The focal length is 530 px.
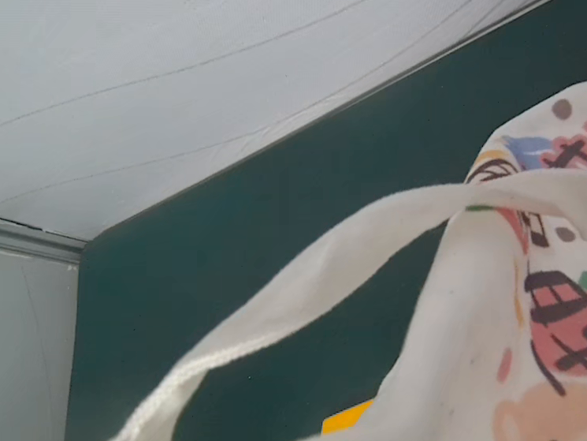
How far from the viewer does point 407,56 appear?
44.8 centimetres

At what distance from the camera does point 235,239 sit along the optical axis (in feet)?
1.830

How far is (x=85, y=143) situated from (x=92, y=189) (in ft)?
0.325

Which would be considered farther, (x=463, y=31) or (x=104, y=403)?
(x=104, y=403)

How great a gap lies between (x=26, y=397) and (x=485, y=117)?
2.237ft

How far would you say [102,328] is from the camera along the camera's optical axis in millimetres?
730

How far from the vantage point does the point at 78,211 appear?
73.9cm

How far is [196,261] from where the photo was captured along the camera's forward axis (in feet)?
1.979

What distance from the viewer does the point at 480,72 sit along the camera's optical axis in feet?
1.280

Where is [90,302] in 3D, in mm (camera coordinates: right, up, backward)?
(-279, -112, -775)

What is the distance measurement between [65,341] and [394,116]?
58.9 centimetres

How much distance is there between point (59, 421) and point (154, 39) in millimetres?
540

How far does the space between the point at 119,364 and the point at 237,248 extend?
0.244 metres

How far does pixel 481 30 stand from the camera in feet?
1.374

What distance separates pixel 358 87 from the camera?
0.486m

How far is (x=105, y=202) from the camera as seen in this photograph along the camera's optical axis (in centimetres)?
71.1

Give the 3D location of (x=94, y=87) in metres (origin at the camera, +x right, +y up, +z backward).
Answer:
(-0.172, 0.107, -0.514)

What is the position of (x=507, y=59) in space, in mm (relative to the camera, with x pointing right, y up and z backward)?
(154, 105, -376)

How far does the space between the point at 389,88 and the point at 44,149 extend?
378 millimetres
